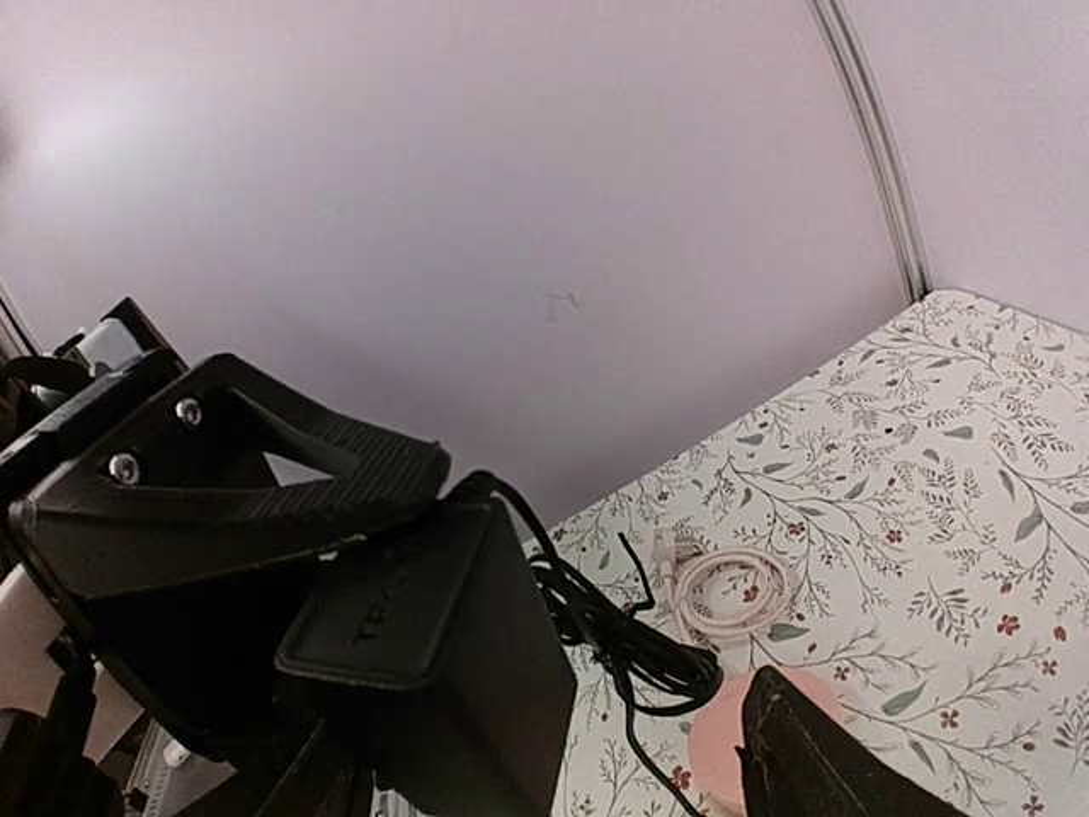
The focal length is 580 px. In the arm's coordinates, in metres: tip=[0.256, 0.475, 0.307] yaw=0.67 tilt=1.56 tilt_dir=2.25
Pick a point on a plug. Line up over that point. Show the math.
Plug: at (434, 671)
Where the gripper would land: (553, 704)
Gap right in the image ≈ 0.004 m
Gap up in the image ≈ -0.018 m (measured parallel to the ground, though from here the point appears above the landing spot)
Image right, in the arm's axes = (cos(yaw), sin(yaw)) = (cos(0.67), sin(0.67)) = (0.784, 0.621)
Image up, in the arm's axes = (-sin(yaw), cos(yaw)) = (-0.621, 0.784)
Move = gap right × image right + gap up × image up = 0.004 × (0.784, 0.621) + (-0.018) × (-0.621, 0.784) = (0.014, -0.012) m
Goal = tip + move = (0.256, 0.475) + (0.014, -0.012) = (0.270, 0.463) m
Length of the move = √(0.014² + (-0.012)²) = 0.018 m
Lined up before moving (within 0.02 m)? 0.018 < 0.02, so yes
